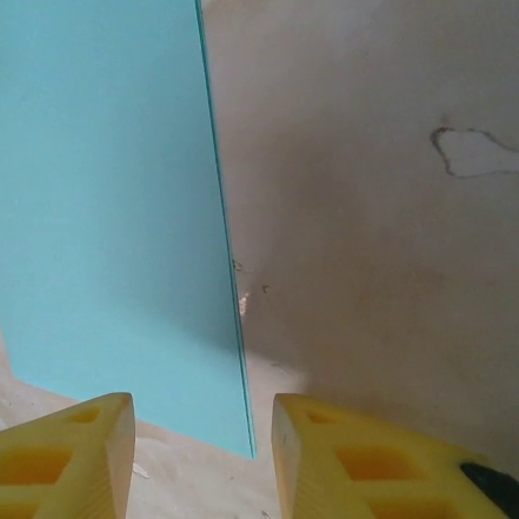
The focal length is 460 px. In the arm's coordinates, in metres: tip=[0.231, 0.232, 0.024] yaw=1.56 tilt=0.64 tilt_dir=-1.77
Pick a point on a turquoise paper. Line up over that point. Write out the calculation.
Turquoise paper: pixel (66, 57)
Going straight down, the gripper lands at: (241, 380)
Offset right in the picture ≈ -0.048 m
Offset up in the picture ≈ 0.069 m
Picture right, in the arm's axes = (cos(yaw), sin(yaw)) = (cos(1.56), sin(1.56)) = (0.011, 1.000)
Picture up, in the arm's axes = (-sin(yaw), cos(yaw)) = (-1.000, 0.011)
Move = offset right × picture right + offset up × picture up = -0.048 × (0.011, 1.000) + 0.069 × (-1.000, 0.011) = (-0.070, -0.047) m
Target = tip + move = (0.231, 0.232) + (-0.070, -0.047) = (0.161, 0.185) m
Distance to move = √((-0.070)² + (-0.047)²) = 0.084 m
Already lined up (within 0.02 m)? 0.084 ≥ 0.02, so no
